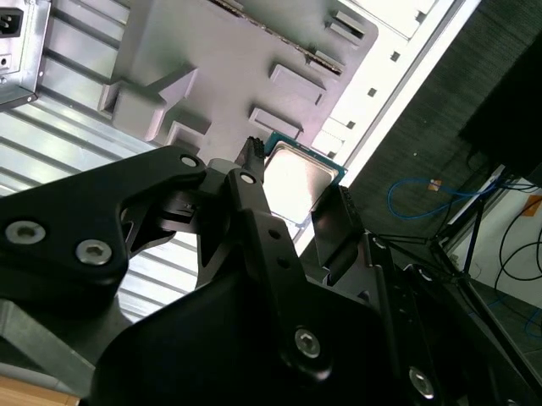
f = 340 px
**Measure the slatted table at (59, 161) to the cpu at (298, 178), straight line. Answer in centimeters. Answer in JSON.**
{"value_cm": 35.2}

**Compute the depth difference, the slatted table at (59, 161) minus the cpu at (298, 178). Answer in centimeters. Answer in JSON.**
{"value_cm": 23.3}

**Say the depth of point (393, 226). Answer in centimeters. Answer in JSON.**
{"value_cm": 142.8}

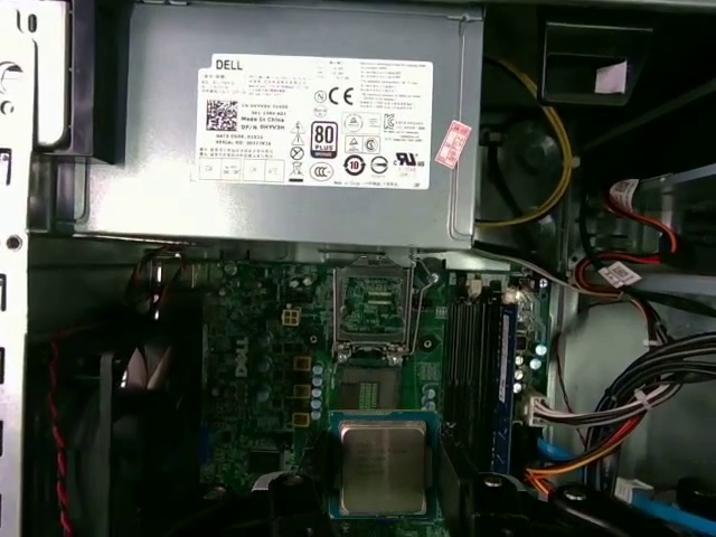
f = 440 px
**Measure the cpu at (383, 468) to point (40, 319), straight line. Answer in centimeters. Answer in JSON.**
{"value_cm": 12.2}

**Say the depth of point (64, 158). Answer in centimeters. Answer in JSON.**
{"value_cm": 13.8}

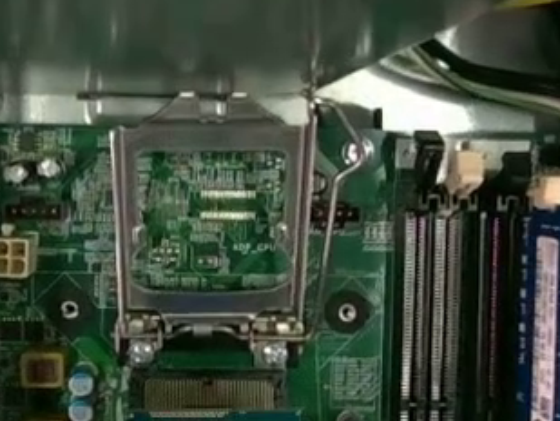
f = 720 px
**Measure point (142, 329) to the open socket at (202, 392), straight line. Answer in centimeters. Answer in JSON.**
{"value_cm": 2.3}

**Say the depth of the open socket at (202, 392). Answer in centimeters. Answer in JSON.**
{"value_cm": 19.2}

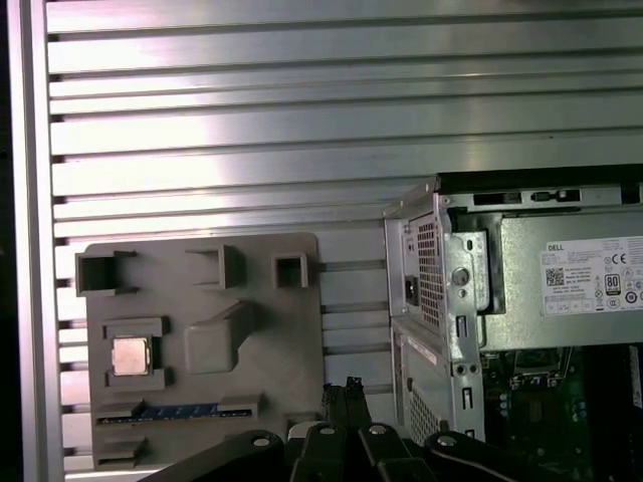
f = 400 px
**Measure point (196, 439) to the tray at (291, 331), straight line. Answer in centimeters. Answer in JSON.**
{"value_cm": 13.3}

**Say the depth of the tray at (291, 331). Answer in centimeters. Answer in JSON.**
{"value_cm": 37.5}

